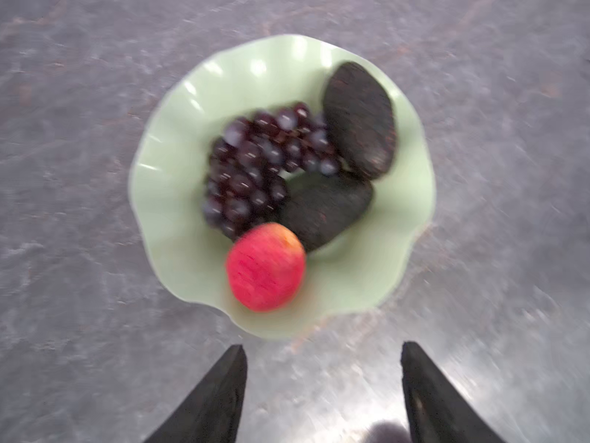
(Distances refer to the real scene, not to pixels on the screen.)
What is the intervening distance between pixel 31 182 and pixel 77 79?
114 millimetres

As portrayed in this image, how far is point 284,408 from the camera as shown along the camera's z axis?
0.211 metres

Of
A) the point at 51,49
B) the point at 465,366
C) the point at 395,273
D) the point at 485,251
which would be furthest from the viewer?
the point at 51,49

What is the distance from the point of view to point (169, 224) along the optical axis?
7.73 inches

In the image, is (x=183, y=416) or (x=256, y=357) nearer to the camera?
(x=183, y=416)

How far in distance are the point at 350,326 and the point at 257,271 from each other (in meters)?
0.115

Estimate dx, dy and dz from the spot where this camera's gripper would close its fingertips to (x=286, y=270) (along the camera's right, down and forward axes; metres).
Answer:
(-0.012, -0.021, 0.064)

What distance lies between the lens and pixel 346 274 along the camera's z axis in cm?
19.4

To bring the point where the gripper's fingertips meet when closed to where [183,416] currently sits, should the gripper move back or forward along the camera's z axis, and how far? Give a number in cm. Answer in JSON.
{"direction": "back", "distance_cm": 2.8}

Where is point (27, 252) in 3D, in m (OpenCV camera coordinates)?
(-0.243, 0.026, 0.250)

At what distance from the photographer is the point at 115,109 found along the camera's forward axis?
0.281m

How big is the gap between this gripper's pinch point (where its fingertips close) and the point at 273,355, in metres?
0.141

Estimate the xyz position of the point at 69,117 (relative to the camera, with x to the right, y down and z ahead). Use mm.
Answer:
(-233, -101, 280)

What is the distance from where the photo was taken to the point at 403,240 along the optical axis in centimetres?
17.1

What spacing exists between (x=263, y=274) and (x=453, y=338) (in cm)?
18.6

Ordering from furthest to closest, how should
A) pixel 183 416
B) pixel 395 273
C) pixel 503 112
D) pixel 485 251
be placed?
pixel 503 112, pixel 485 251, pixel 395 273, pixel 183 416

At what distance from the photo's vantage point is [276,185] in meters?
0.209

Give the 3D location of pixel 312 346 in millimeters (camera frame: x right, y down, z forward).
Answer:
(17, 103, 220)

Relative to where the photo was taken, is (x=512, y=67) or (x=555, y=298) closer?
(x=555, y=298)

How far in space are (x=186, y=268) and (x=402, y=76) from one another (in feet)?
0.960

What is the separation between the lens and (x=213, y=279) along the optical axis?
187mm

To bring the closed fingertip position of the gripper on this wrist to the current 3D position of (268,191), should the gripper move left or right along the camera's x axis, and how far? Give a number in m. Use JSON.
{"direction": "left", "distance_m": 0.029}

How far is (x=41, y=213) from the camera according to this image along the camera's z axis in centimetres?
25.8

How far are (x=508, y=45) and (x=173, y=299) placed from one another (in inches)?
18.24

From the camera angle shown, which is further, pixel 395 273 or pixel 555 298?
pixel 555 298

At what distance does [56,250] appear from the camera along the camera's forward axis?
0.249 metres

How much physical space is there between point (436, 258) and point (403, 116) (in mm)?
129
